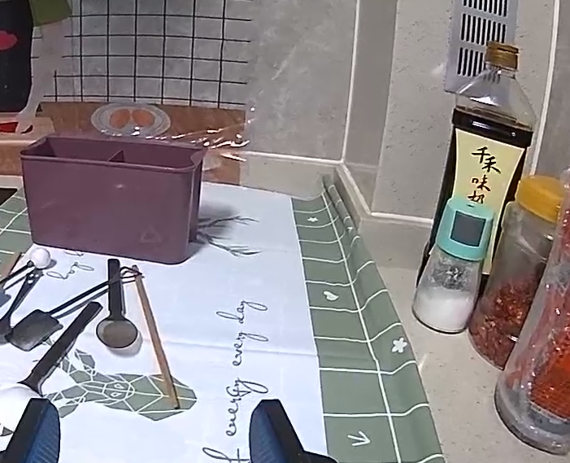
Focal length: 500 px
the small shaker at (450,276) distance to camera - 44.7 centimetres
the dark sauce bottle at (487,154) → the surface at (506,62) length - 9.2 centimetres
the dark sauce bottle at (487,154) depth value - 45.4 centimetres
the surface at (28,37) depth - 63.4 centimetres
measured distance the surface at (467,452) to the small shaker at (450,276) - 17.0 centimetres
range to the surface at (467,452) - 32.2 centimetres
